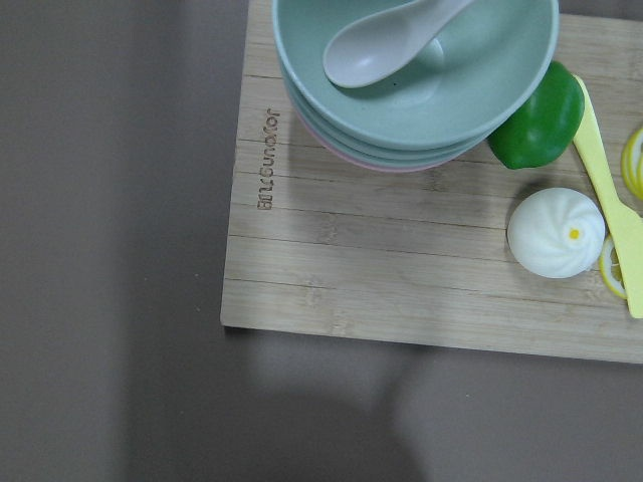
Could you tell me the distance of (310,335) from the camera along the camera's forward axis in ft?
1.113

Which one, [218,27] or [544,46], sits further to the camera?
[218,27]

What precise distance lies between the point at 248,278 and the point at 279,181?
7.2 cm

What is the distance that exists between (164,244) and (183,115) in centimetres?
9.5

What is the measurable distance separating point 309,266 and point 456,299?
0.105m

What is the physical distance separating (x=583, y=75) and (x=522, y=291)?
157mm

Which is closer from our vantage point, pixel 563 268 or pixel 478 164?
pixel 563 268

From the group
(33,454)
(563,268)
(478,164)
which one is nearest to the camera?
(563,268)

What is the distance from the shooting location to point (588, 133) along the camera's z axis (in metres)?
0.316

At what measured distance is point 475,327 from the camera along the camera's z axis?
325 millimetres

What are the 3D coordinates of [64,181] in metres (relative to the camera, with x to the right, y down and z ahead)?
(-0.189, -0.043, 0.340)

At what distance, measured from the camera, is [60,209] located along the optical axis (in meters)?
0.341

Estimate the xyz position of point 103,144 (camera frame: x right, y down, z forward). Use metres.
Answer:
(-0.160, -0.070, 0.339)

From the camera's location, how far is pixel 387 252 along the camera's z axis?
1.064 ft

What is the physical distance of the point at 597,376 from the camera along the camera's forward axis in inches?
13.23

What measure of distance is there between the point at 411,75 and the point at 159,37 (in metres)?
0.190

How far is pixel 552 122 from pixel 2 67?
0.381 metres

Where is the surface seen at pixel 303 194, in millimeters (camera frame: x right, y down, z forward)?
(-13, -32, 324)

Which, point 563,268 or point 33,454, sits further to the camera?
point 33,454

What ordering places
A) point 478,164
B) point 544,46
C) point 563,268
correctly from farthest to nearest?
point 478,164 → point 563,268 → point 544,46

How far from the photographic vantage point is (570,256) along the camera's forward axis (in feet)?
0.958

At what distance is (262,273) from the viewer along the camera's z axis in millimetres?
325

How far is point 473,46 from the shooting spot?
265 mm
